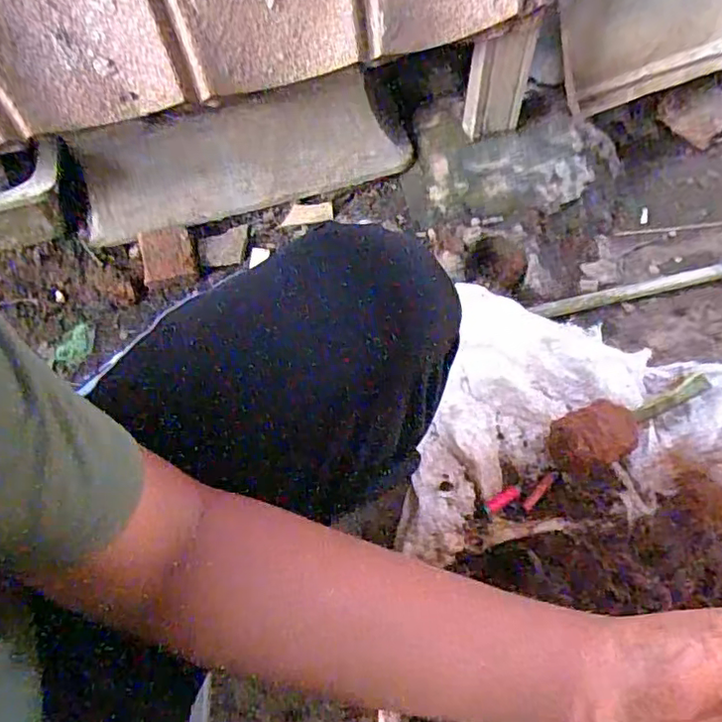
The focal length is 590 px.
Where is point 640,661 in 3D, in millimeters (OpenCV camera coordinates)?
(133, 144, 282)

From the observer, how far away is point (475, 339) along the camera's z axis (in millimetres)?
798

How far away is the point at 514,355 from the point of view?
2.630ft

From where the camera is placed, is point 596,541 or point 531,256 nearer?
point 596,541

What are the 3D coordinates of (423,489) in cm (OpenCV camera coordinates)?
(8.0, 16.4, 75.6)

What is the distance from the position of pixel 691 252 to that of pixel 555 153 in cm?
25.7

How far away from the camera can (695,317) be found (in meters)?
0.855

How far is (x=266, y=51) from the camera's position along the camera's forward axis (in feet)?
2.051

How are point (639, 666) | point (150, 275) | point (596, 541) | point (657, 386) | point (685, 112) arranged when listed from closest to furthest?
1. point (639, 666)
2. point (596, 541)
3. point (657, 386)
4. point (150, 275)
5. point (685, 112)

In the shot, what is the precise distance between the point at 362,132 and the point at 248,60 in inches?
12.20

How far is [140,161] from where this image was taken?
2.686 ft

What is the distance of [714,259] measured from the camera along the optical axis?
88.6 cm

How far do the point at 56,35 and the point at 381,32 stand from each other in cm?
32.6

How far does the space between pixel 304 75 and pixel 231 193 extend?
0.865 ft

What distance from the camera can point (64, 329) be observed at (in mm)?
876

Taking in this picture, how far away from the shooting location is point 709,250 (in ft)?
2.937

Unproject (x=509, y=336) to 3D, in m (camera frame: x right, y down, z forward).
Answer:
(0.201, -0.033, 0.804)

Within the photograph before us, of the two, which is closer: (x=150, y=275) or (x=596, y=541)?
(x=596, y=541)

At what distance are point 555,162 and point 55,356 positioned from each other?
0.794 meters

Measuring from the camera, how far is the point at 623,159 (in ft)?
3.054

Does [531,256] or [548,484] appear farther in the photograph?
[531,256]

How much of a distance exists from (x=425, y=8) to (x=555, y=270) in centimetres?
38.7

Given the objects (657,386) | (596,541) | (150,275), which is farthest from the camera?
(150,275)
